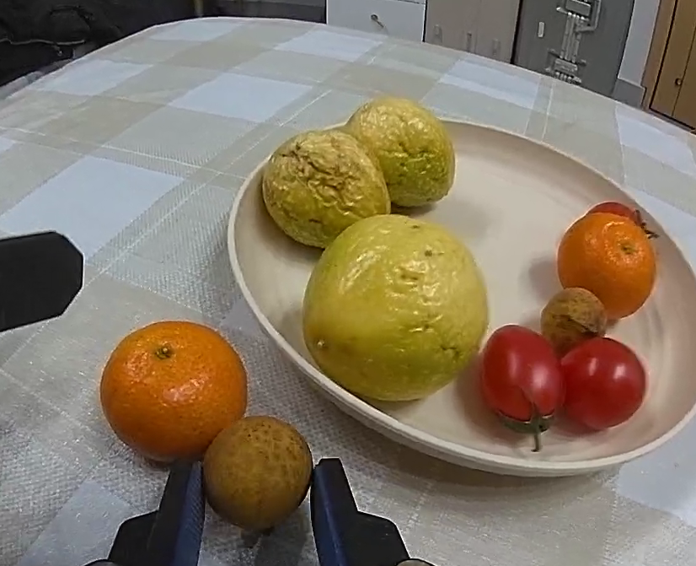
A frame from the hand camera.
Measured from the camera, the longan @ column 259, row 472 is 122 millimeters away.
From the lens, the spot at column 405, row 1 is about 1800 millimeters away.
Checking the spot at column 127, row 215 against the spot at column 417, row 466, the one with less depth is the spot at column 417, row 466.
